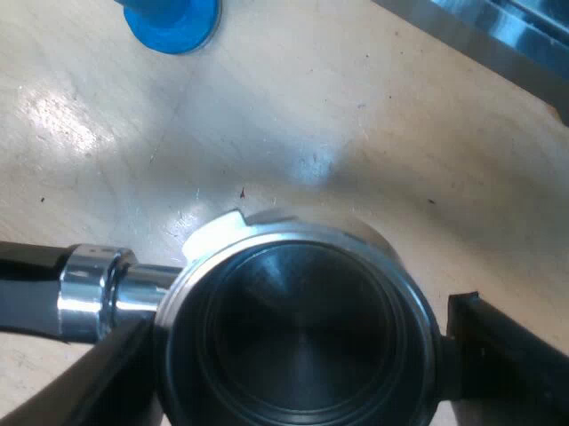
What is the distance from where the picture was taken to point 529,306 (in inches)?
11.50

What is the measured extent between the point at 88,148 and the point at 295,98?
0.405 ft

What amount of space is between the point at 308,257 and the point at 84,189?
0.762 feet

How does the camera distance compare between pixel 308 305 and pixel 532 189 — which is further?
pixel 532 189

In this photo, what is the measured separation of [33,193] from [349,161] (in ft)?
0.614

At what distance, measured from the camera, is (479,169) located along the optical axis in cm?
28.5

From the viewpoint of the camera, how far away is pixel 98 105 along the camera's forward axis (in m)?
0.310

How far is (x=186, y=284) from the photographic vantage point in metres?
0.108

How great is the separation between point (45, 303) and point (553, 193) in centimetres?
24.3

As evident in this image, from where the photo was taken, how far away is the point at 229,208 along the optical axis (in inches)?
12.06

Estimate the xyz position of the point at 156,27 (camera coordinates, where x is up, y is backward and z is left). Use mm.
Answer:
(100, -281, 70)

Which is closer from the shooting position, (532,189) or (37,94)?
(532,189)

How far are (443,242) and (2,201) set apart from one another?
0.845 feet

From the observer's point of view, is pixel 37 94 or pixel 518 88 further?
pixel 37 94

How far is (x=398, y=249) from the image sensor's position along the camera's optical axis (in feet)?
0.975

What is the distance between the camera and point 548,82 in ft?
0.777

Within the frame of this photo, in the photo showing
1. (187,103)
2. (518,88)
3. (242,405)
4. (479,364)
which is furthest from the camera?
(187,103)

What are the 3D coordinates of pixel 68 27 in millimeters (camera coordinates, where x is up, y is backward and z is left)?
(110, -306, 125)

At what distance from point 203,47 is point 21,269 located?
0.179m

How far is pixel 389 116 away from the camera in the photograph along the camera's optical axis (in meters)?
0.288

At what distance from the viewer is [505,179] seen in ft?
0.933

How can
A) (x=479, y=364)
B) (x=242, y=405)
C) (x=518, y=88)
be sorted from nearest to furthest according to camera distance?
(x=479, y=364) < (x=242, y=405) < (x=518, y=88)

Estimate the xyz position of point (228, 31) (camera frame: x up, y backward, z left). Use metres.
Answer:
(0.103, -0.293, 0.035)
